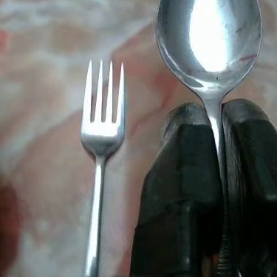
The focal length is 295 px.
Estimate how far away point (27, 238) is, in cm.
12.6
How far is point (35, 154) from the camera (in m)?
0.148
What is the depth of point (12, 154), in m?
0.146
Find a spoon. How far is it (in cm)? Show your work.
Position in the image: (209, 18)
Opposite edges: (161, 54), (245, 76)
Size in the image = √((245 − 161)² + (76 − 54)²) = 87 px
Real size ≈ 3.4 cm
Distance = focal length × real size ÷ size in the image = 295 × 3.4 ÷ 87 = 11.5 cm
